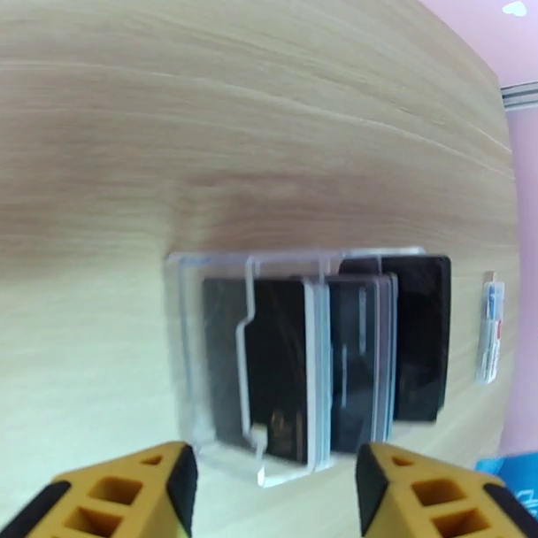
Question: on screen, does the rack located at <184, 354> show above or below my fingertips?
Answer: Above.

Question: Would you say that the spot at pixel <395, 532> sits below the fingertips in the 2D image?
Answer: Yes.

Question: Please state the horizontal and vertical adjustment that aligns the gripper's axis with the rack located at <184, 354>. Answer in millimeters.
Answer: 44 millimeters to the left, then 31 millimeters down.

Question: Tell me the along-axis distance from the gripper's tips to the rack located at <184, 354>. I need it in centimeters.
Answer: 8.1 centimeters.

